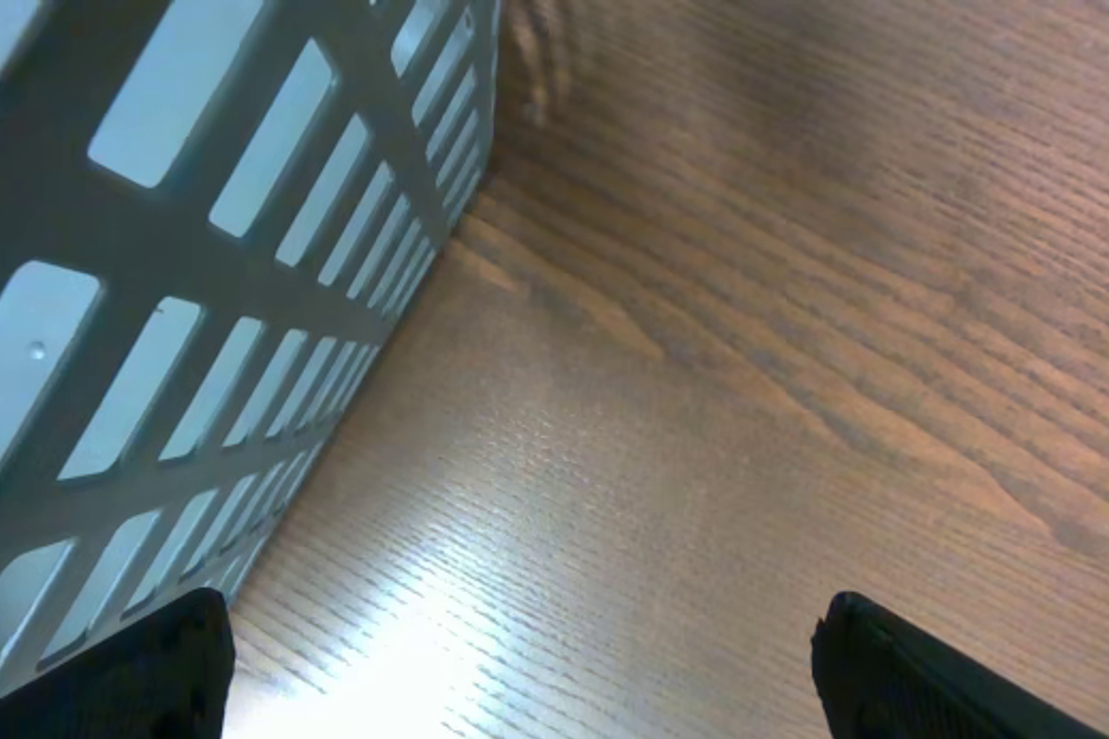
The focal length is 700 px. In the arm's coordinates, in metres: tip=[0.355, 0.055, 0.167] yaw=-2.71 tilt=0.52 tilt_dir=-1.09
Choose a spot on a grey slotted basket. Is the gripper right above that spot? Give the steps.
Grey slotted basket: pixel (150, 278)
Where the gripper would land: (525, 502)
Error right in the picture ≈ -0.047 m
Error up in the picture ≈ 0.047 m
Picture right, in the arm's axes = (cos(yaw), sin(yaw)) = (cos(-2.71), sin(-2.71)) = (-0.908, -0.418)
Picture up, in the arm's axes = (-sin(yaw), cos(yaw)) = (0.418, -0.908)
Move = error right × picture right + error up × picture up = -0.047 × (-0.908, -0.418) + 0.047 × (0.418, -0.908) = (0.062, -0.023) m
Goal = tip + move = (0.355, 0.055) + (0.062, -0.023) = (0.417, 0.032) m
Distance to move = √(0.062² + (-0.023)²) = 0.066 m
Lined up (within 0.02 m)? 0.066 ≥ 0.02, so no
